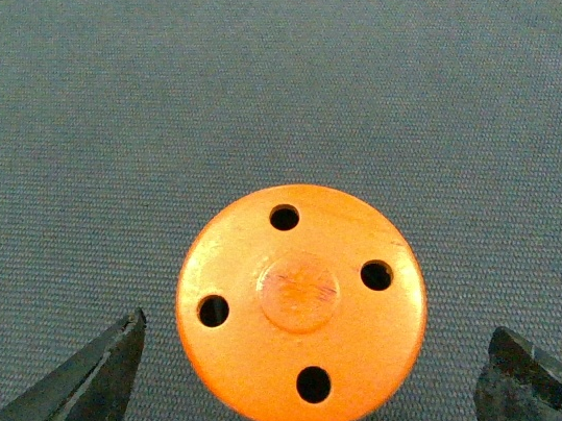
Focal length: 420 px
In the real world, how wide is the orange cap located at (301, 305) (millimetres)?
Approximately 46 mm.
